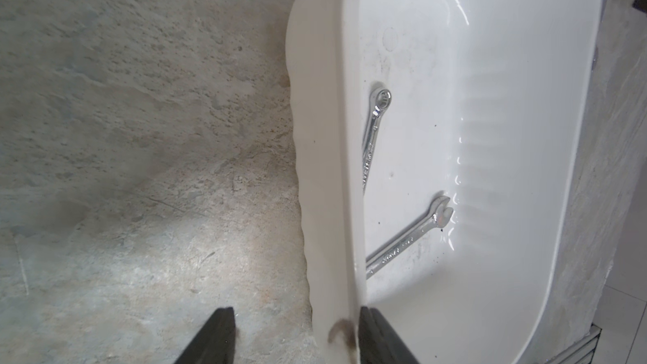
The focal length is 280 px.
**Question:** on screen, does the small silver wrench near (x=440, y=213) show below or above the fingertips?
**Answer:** above

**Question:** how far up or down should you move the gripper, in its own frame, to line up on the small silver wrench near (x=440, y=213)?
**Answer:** down by 0.039 meters

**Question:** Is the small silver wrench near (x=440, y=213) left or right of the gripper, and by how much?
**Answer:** right by 0.101 meters

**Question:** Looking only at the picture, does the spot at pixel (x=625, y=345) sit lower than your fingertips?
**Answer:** yes

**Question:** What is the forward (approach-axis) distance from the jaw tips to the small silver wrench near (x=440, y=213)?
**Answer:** around 0.100 meters

